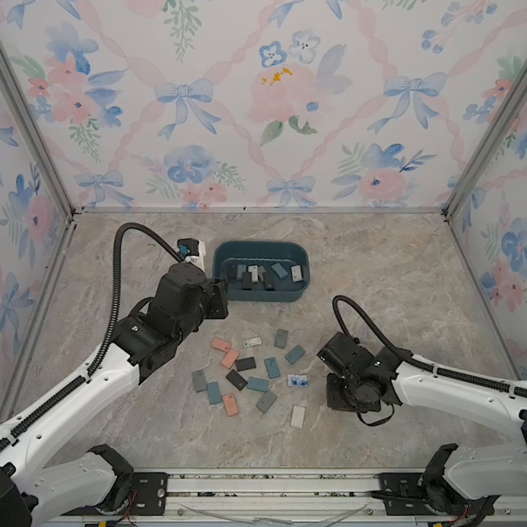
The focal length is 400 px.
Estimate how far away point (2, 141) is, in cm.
93.0
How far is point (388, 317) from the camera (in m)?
1.002
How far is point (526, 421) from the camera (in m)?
0.444
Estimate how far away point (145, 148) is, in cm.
109.4
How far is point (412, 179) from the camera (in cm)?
117.7
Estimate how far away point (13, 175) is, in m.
0.986
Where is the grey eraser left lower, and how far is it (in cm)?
(199, 379), 89.8 cm
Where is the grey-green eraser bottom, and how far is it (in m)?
(268, 398), 0.870 m
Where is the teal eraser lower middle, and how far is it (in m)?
(262, 385), 0.891 m
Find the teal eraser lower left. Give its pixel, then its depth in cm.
(215, 398), 86.9 cm
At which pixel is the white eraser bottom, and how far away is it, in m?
(298, 414), 0.845 m
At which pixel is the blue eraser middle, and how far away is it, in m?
(271, 366), 0.915 m
